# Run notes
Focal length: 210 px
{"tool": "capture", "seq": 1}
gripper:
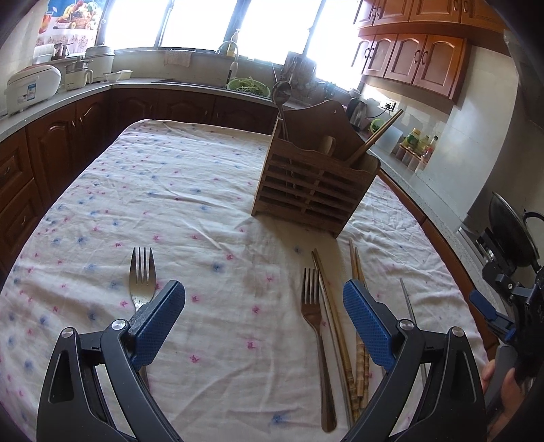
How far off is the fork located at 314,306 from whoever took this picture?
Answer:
8.3 inches
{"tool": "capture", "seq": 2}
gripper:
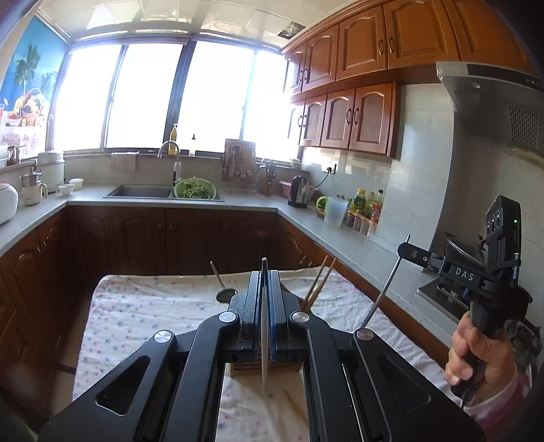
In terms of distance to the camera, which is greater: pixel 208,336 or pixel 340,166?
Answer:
pixel 340,166
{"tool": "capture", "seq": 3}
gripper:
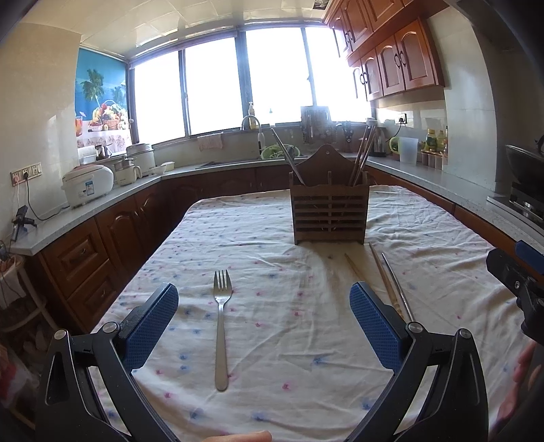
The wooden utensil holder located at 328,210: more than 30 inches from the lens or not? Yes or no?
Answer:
no
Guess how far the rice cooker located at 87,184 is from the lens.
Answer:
35.0 inches
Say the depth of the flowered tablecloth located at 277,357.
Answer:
7.3 inches
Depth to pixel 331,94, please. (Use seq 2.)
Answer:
48.2 inches
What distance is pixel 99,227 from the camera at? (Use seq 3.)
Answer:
31.8 inches
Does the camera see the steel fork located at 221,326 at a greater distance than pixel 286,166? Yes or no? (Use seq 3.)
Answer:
no
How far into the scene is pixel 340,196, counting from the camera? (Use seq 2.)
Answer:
62.1 inches
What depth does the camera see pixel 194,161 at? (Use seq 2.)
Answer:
64.0 inches
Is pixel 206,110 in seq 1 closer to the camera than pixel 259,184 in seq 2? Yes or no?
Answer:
yes
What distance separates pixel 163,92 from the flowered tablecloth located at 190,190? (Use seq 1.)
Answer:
42.5 inches
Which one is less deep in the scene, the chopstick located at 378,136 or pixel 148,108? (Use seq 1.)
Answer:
the chopstick located at 378,136
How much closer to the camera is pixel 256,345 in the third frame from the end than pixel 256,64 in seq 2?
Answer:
59.1 inches
